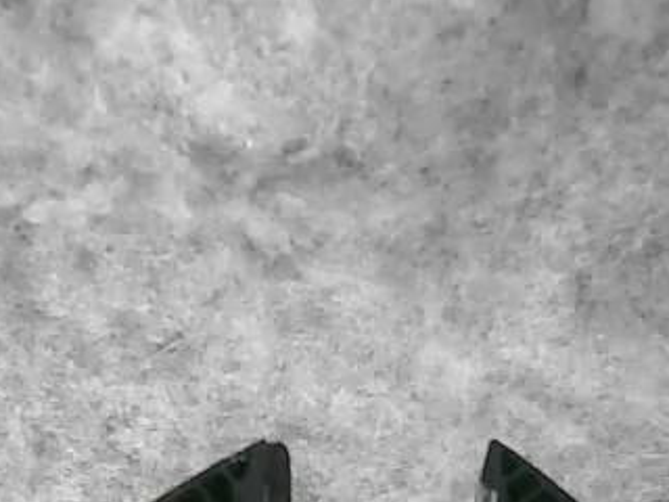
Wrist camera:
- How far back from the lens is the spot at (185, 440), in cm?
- 16.1 cm.
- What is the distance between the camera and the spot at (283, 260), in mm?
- 138 mm.
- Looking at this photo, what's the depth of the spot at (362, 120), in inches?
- 4.9 in.
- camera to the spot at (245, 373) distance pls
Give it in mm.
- 151 mm.
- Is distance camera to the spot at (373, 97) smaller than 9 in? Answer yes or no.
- Yes.
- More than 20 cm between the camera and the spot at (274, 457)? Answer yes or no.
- No.
